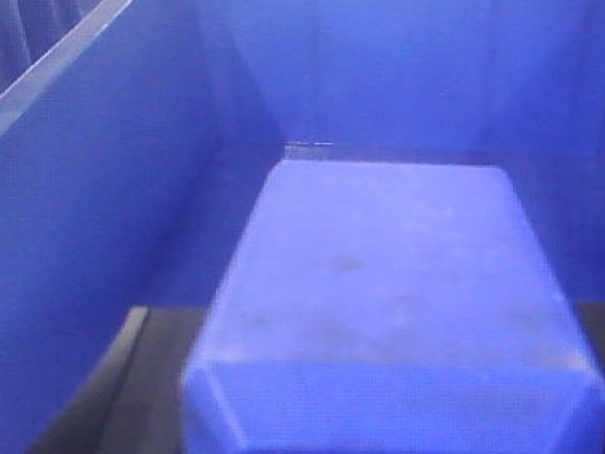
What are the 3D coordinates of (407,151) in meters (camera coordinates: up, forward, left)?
(0.060, 0.618, -0.083)

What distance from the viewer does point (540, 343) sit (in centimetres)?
7.8

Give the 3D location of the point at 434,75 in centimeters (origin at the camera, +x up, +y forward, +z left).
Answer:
(11.5, 58.1, -9.9)

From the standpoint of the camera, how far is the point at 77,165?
431 mm

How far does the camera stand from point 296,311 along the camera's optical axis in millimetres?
83

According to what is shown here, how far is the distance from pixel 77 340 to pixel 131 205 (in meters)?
0.093

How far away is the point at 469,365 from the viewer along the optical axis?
0.076 meters

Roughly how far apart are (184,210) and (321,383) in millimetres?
513

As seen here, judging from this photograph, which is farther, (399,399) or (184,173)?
(184,173)

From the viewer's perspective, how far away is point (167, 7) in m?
0.536

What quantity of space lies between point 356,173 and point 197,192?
493 mm

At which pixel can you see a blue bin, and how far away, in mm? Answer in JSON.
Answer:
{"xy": [400, 27], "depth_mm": 565}

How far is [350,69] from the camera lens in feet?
1.942

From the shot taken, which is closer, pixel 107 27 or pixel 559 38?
pixel 107 27

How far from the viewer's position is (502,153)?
1.979 feet

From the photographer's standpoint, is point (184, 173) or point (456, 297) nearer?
point (456, 297)

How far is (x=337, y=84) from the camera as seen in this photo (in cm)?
60.2
